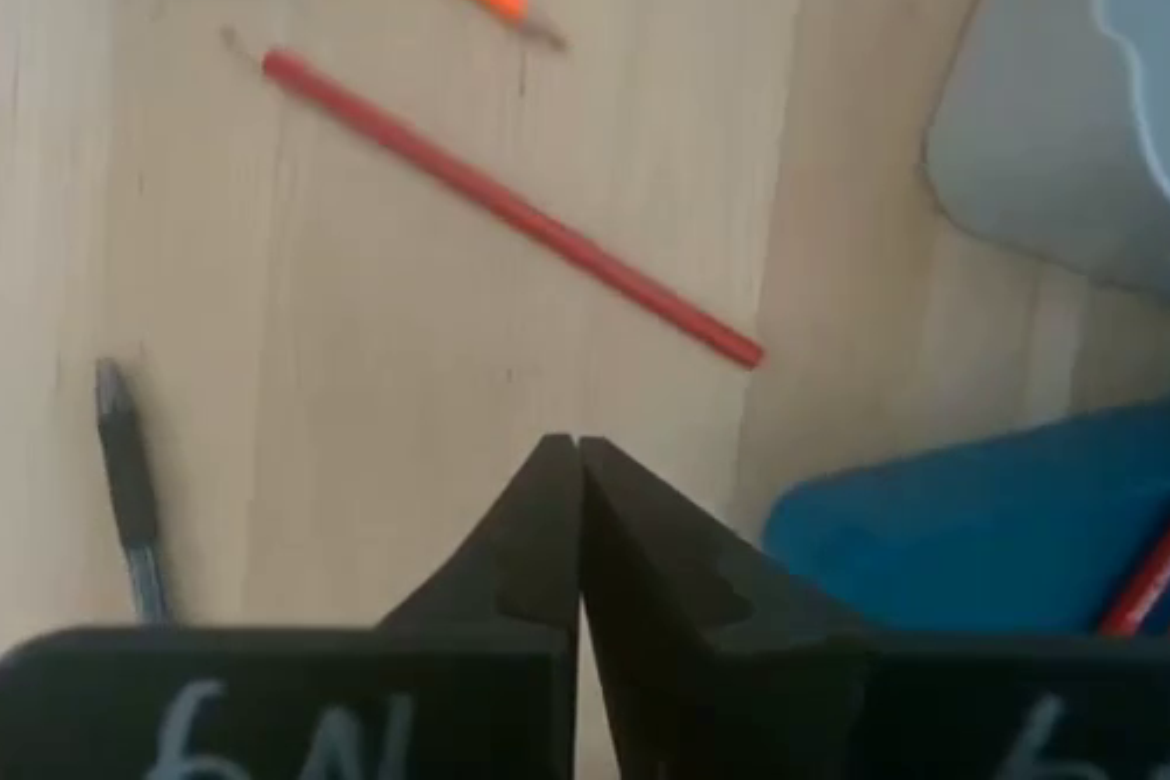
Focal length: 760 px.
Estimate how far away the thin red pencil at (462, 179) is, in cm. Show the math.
Real size ≈ 16.2 cm
Edges: (267, 57), (756, 363)
Size in pixels = √((756 - 267)² + (363 - 57)²) = 577 px
Depth = focal length × real size / size in pixels = 760 × 16.2 / 577 = 21.3 cm
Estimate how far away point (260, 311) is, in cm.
21.7
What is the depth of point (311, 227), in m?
0.215
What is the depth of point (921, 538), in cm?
15.5
